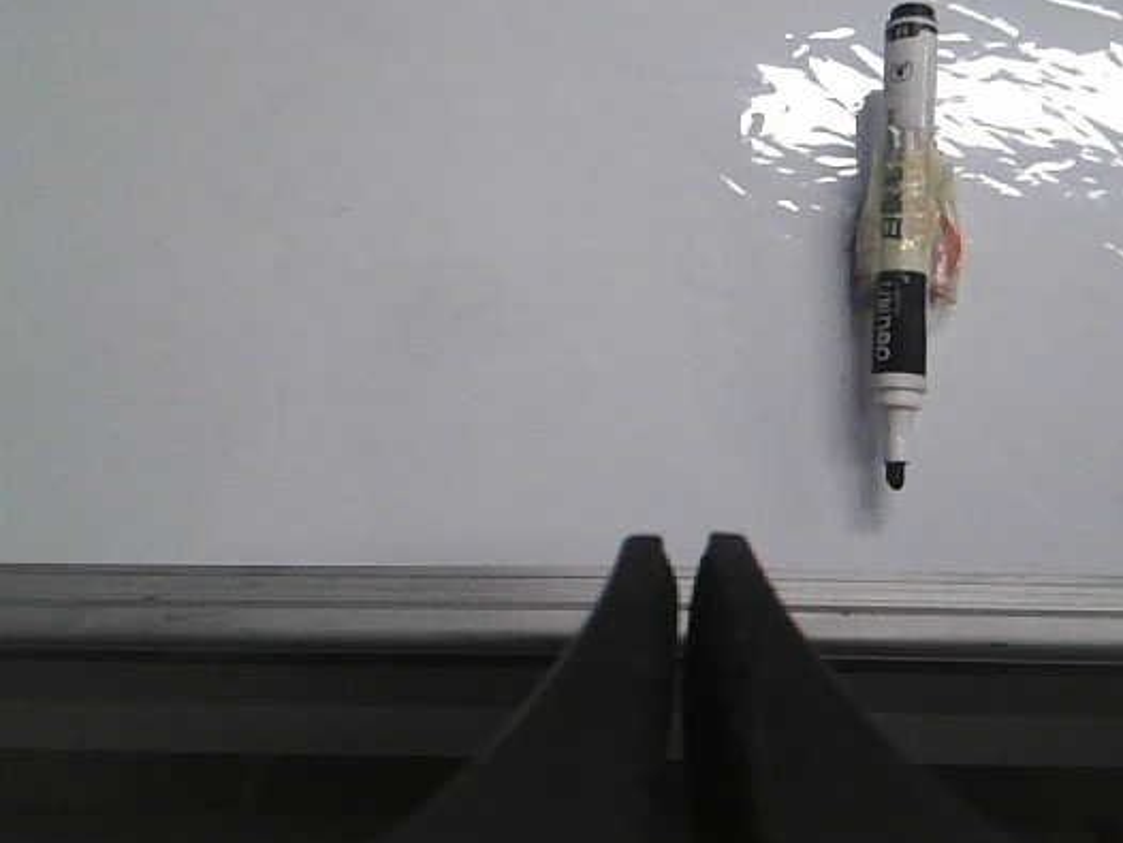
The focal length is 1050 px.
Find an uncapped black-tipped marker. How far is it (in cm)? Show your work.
Pixel: (897, 250)
Opposite edges: (896, 489), (902, 5)
Apparent span = sqrt((902 - 896)^2 + (489 - 5)^2) = 484 px
Physical span ≈ 13.4 cm
Distance = focal length * physical span / apparent span = 1050 * 13.4 / 484 = 29.1 cm
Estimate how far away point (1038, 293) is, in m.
0.307
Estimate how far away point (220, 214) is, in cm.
30.4
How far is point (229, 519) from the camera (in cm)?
27.9
